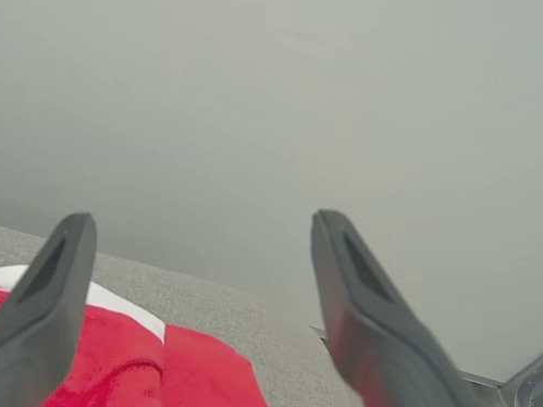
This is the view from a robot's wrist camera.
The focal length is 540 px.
How much extra depth does the surface at [538, 360] have over the surface at [437, 385]?
Options: 69 centimeters | 45 centimeters | 29 centimeters
Answer: 69 centimeters
Distance of the surface at [278, 360] from the lens?
Options: 14 centimeters | 25 centimeters | 42 centimeters
Answer: 42 centimeters
What's the distance to the surface at [113, 165] from the camera position?
Options: 18 centimeters | 51 centimeters | 36 centimeters | 25 centimeters
Answer: 51 centimeters
nearer the camera? the surface at [494, 28] or the surface at [53, 255]
Options: the surface at [53, 255] | the surface at [494, 28]
Answer: the surface at [53, 255]
